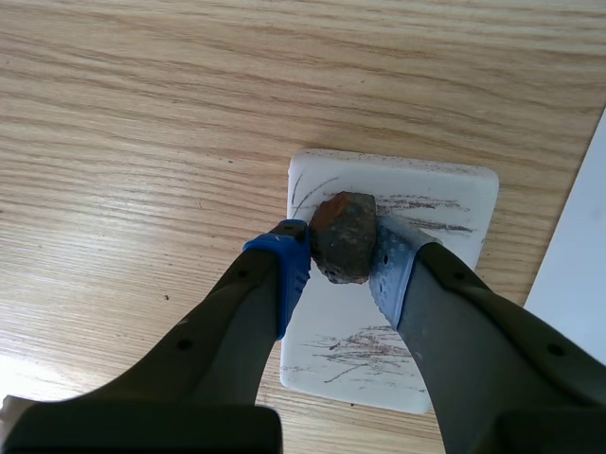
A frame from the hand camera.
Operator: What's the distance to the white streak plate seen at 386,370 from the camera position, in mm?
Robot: Approximately 143 mm.
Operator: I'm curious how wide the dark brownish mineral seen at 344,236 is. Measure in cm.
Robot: The dark brownish mineral seen at 344,236: about 2.3 cm.
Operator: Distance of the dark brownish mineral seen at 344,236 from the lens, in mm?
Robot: About 126 mm.
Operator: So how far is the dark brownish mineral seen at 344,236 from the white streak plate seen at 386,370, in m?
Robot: They're about 0.057 m apart.
